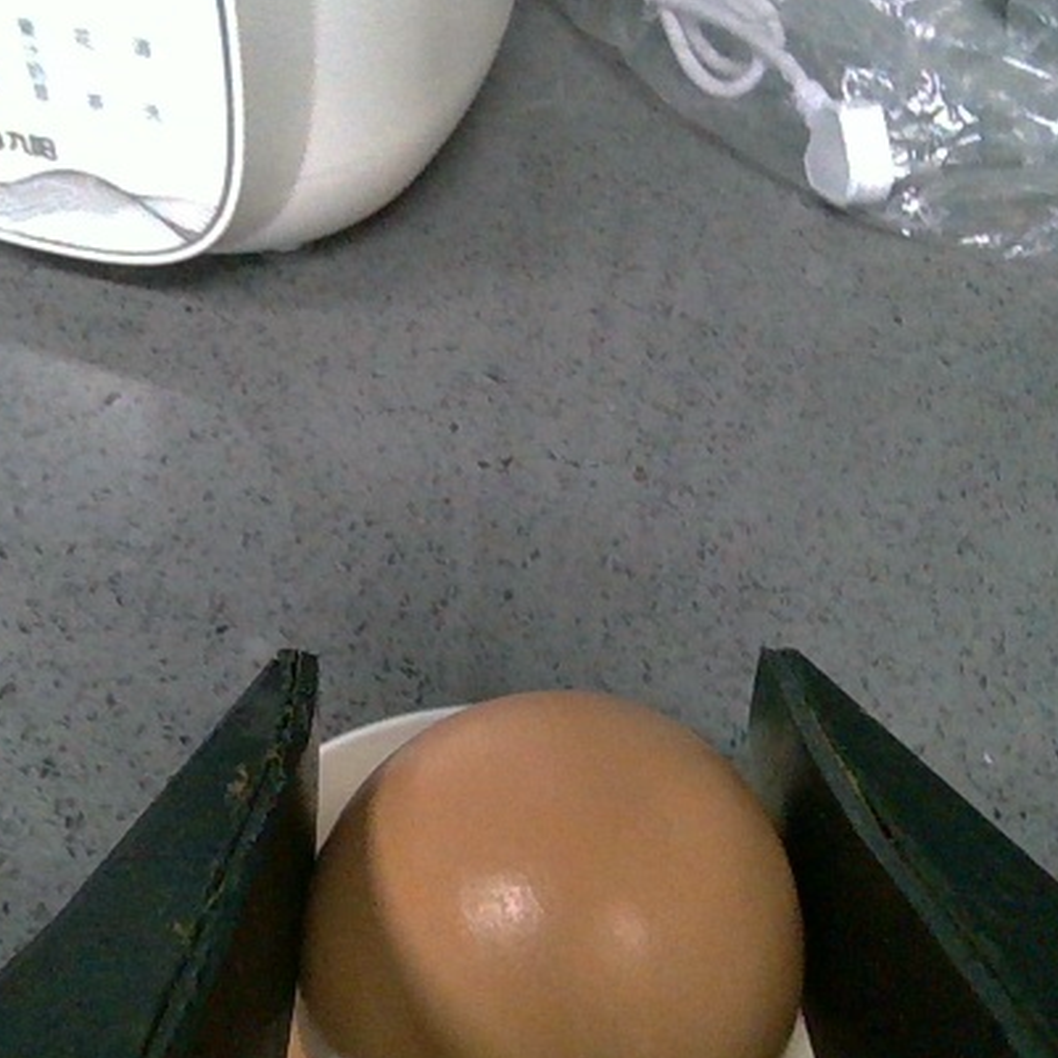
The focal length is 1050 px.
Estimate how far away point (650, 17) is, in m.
0.412
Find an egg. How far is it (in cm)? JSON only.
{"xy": [558, 885], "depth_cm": 7.5}
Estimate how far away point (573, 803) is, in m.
0.079
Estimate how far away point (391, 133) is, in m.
0.295
